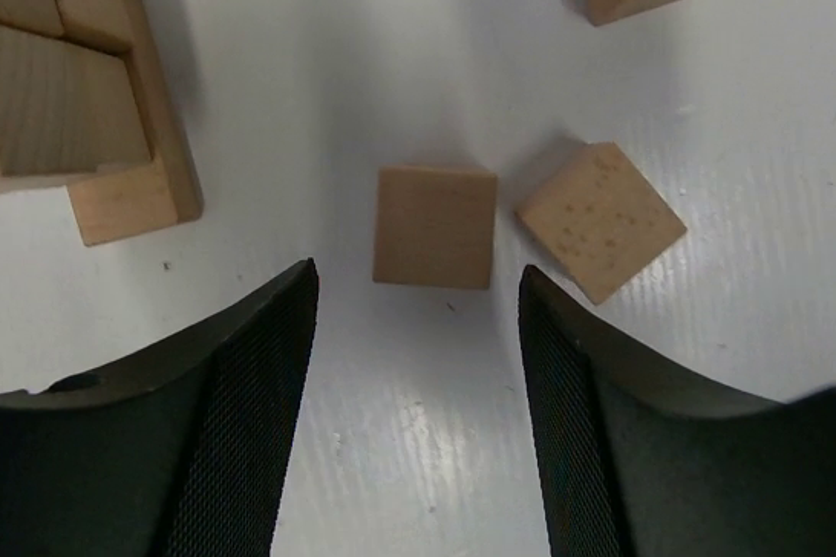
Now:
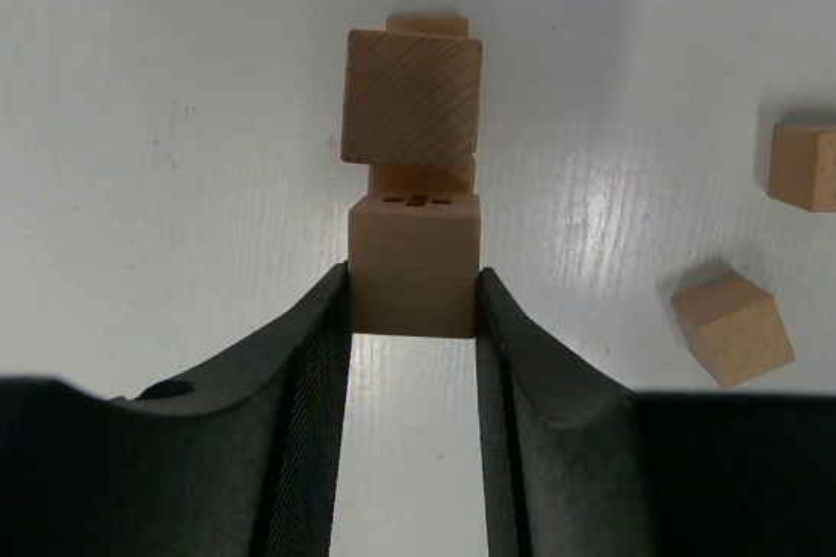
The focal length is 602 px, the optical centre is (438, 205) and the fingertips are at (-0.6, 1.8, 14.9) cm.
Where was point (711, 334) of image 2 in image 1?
[542, 226]
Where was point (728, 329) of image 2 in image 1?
[565, 211]
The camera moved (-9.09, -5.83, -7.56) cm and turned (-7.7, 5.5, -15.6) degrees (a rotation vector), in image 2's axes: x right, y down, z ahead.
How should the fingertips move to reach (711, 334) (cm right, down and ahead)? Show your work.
Match in image 1: (542, 226)
Lens distortion: small
Corrected for the turn = (542, 226) rotated by (7.7, -5.5, 15.6) degrees = (486, 165)
Shift in x = 486 − 711 = -225 px
Pixels from centre = 486 − 438 = 48 px
Depth = (focal length × move right − pixels from centre × move ahead) ÷ shift = (602 × (-9.09) − 48 × (-7.56)) ÷ (-225) = (-5472.18 − (-362.88)) ÷ (-225) = -5109.3 ÷ (-225) = 22.7 cm
Right of the camera = (x − centre x) × depth ÷ focal length = (711 − 438) × 22.7 ÷ 602 = 10.3 cm
Down from the camera = (y − centre y) × depth ÷ focal length = (334 − 205) × 22.7 ÷ 602 = 4.9 cm
Offset = (right, down, depth) − fingertips = (10.3, 4.9, 22.7) − (-0.6, 1.8, 14.9) = (10.9, 3.1, 7.8) cm
Would closing now pinch that exact spot? no
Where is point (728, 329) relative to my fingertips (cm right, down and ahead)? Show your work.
Match in image 1: (565, 211)
Lens distortion: small
Corrected for the turn = (565, 211) rotated by (7.7, -5.5, 15.6) degrees = (511, 157)
Shift in x = 511 − 728 = -217 px
Pixels from centre = 511 − 438 = 73 px
Depth = (focal length × move right − pixels from centre × move ahead) ÷ shift = (602 × (-9.09) − 73 × (-7.56)) ÷ (-217) = (-5472.18 − (-551.88)) ÷ (-217) = -4920.3 ÷ (-217) = 22.7 cm
Right of the camera ≈ 11.1 cm
Down from the camera ≈ 4.7 cm
Offset = (right, down, depth) − fingertips = (11.1, 4.7, 22.7) − (-0.6, 1.8, 14.9) = (11.7, 2.9, 7.8) cm
Would closing now pinch that exact spot? no
